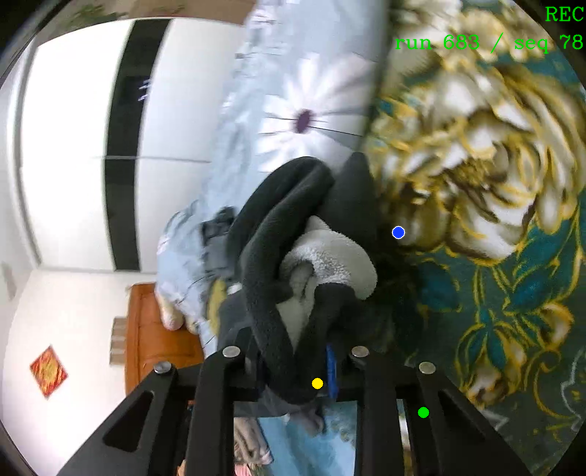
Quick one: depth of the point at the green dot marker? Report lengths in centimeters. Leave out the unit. 4.8
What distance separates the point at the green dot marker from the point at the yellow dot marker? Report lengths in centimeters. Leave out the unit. 4.6
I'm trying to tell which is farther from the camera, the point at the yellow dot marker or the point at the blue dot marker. point at the blue dot marker
